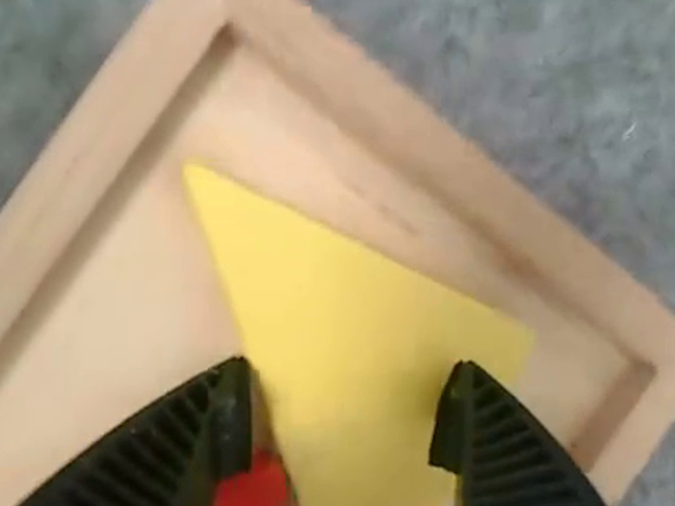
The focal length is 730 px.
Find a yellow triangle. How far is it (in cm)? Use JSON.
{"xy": [335, 299], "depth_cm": 12.8}
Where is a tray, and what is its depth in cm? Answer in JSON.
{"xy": [77, 187], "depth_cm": 11.8}
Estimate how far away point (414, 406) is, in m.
0.13
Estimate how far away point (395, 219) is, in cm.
13.6
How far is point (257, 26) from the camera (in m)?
0.12
